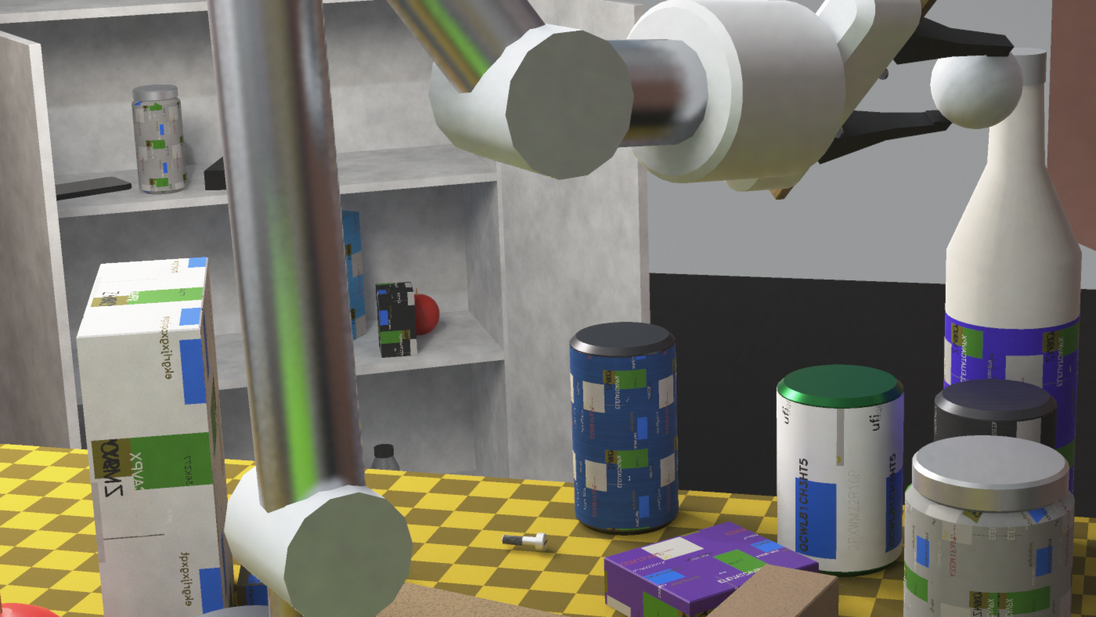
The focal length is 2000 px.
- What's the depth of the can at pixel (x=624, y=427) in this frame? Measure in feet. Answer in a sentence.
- It's roughly 4.0 feet from the lens.
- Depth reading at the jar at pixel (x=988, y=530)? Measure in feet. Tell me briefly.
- About 3.2 feet.
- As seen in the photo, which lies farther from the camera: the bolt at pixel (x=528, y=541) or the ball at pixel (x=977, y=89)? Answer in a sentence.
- The farther one is the bolt.
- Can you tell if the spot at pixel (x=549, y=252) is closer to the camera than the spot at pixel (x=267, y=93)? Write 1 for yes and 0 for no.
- 0
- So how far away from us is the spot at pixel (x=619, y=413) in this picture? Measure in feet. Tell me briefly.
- 4.0 feet, roughly.
